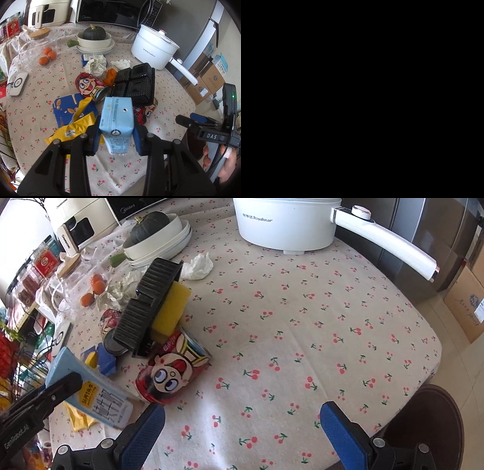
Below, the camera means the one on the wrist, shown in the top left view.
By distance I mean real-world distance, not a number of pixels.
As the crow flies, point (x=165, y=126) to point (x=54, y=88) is 14 in.
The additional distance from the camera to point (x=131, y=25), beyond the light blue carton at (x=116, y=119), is 12 in.
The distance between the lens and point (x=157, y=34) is 12 in.
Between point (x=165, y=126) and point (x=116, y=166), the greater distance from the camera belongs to point (x=165, y=126).
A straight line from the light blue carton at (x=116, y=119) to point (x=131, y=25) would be 21 in long.
